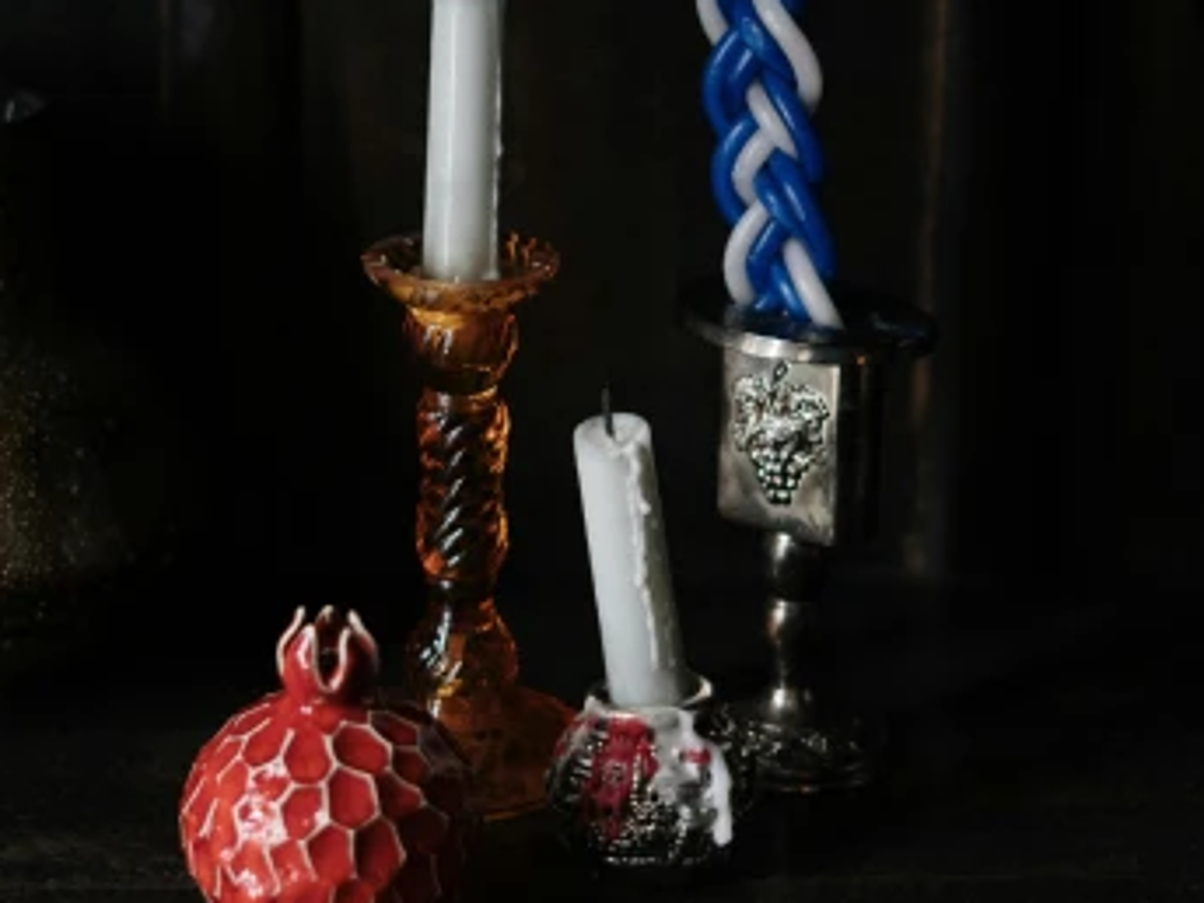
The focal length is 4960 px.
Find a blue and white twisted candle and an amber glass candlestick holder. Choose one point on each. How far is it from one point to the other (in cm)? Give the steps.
Blue and white twisted candle: pixel (754, 43), depth ≈ 137.4 cm
Amber glass candlestick holder: pixel (470, 512), depth ≈ 141.1 cm
Gap across the image ≈ 15.4 cm
Depth gap = 141.1 − 137.4 = 3.7 cm
Total distance = √(gap across the image² + depth gap²) = √(15.4² + 3.7²) = 15.8 cm
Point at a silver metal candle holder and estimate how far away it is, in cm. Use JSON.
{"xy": [803, 502], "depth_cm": 138.6}
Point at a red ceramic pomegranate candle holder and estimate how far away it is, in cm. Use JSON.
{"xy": [327, 806], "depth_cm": 129.4}
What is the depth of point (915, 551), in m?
1.56
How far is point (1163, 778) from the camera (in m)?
1.42
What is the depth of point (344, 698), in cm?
131.7
